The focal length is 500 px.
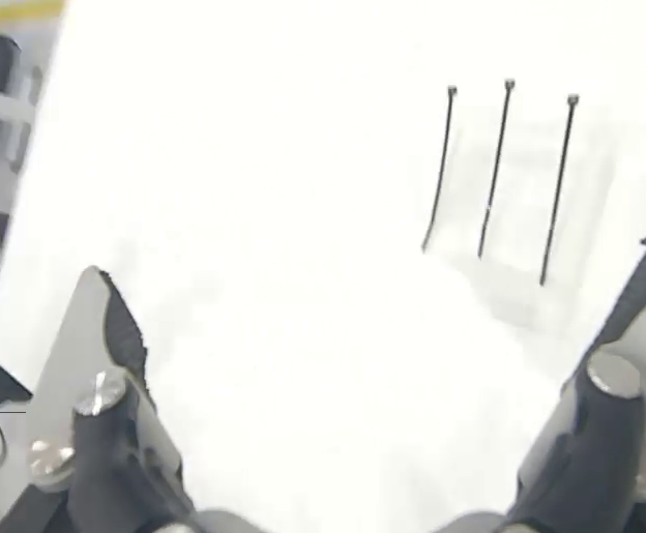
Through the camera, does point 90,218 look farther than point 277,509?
Yes

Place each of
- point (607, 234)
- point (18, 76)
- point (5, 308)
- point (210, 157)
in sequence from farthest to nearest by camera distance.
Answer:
point (18, 76) > point (5, 308) > point (210, 157) > point (607, 234)

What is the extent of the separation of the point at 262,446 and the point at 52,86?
1.716 feet

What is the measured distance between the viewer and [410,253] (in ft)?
0.96

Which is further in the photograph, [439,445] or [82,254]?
[82,254]

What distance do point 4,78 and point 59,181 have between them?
1.86m

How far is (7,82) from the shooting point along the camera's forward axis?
6.622 feet

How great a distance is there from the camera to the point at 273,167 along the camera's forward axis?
369 mm

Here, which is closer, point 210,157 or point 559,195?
point 559,195

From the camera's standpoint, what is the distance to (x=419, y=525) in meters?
0.28

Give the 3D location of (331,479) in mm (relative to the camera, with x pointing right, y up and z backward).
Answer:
(11, -141, -315)

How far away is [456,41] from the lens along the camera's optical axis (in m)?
0.28

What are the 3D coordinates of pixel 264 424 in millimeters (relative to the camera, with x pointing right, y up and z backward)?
(-38, -116, -354)

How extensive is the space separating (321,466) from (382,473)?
4.7 cm

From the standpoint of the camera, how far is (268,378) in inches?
14.02

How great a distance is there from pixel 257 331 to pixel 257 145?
14.8 centimetres

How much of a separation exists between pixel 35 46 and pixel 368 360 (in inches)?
89.90

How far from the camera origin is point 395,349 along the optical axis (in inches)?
11.61

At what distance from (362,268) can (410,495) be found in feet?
0.47

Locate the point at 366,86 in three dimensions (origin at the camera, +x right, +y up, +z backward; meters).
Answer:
(0.036, 0.127, -0.320)

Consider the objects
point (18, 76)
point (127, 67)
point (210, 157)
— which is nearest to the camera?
point (210, 157)

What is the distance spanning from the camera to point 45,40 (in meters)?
1.95

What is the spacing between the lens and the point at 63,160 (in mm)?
566
